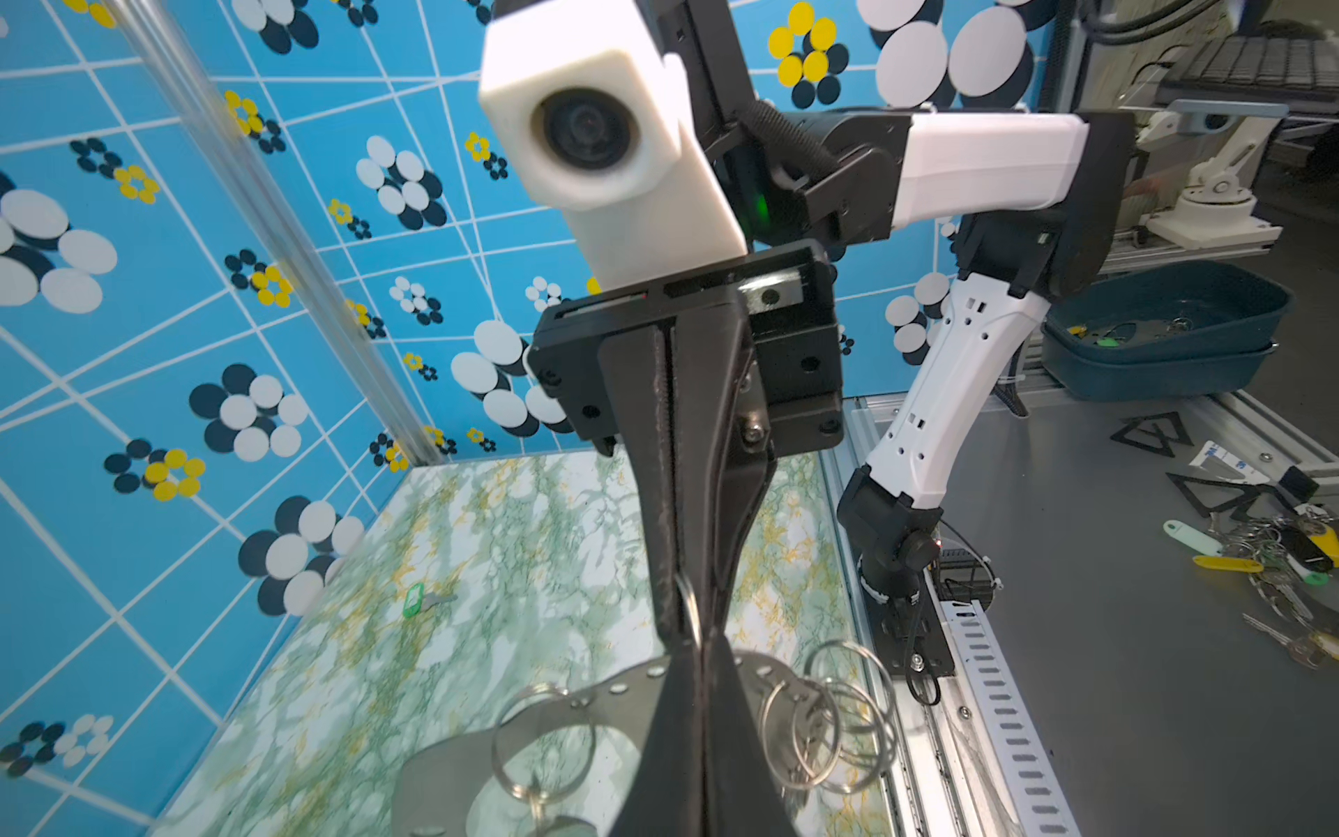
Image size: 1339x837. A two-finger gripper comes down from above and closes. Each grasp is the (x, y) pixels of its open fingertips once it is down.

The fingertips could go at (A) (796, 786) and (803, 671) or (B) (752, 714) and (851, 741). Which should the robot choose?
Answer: B

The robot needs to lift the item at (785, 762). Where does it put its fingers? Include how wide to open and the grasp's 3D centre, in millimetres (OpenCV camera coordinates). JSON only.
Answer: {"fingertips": [[752, 711], [851, 738]], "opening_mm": 90, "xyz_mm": [94, 291, 431]}

